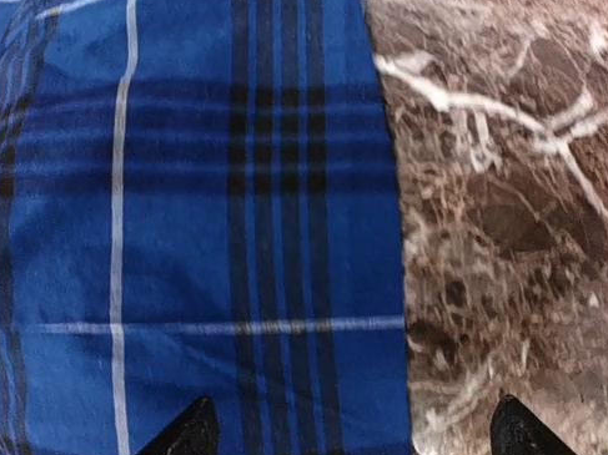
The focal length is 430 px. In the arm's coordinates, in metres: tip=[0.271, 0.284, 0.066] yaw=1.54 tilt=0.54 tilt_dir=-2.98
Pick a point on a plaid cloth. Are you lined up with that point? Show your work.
Plaid cloth: at (182, 227)
Spot straight below the gripper: (371, 367)
Error right in the picture ≈ -0.057 m
Error up in the picture ≈ 0.047 m
Picture right, in the arm's axes = (cos(yaw), sin(yaw)) = (cos(1.54), sin(1.54)) = (0.031, 1.000)
Picture up, in the arm's axes = (-sin(yaw), cos(yaw)) = (-1.000, 0.031)
Move = error right × picture right + error up × picture up = -0.057 × (0.031, 1.000) + 0.047 × (-1.000, 0.031) = (-0.049, -0.056) m
New position = tip + move = (0.271, 0.284) + (-0.049, -0.056) = (0.222, 0.228) m
Length of the move = √((-0.049)² + (-0.056)²) = 0.074 m
Lined up (within 0.02 m)? 0.074 ≥ 0.02, so no
